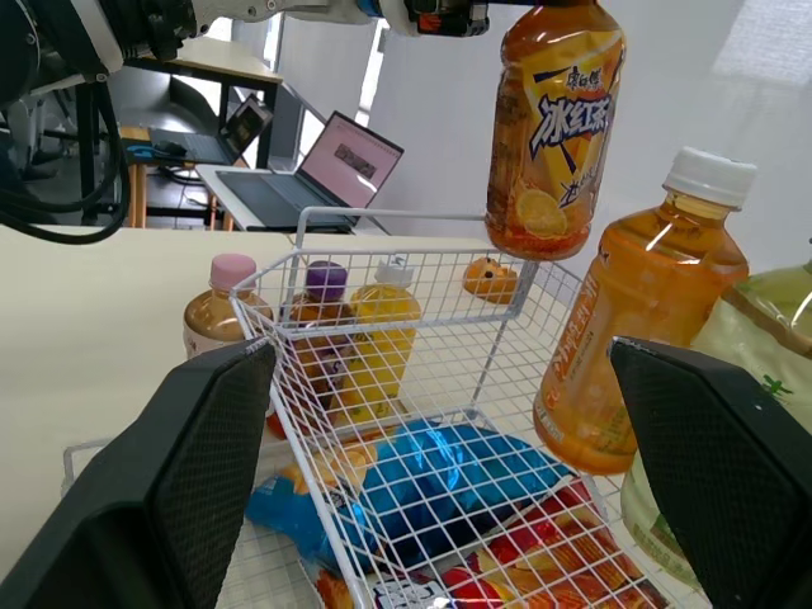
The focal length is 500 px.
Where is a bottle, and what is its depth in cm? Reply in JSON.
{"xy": [565, 50], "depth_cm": 20.9}
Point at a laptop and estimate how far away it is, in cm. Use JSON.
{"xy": [350, 161], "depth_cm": 120.2}
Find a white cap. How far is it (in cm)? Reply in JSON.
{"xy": [700, 174], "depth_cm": 18.1}
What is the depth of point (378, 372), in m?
0.403
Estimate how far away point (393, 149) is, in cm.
112.5
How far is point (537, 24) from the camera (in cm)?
21.3
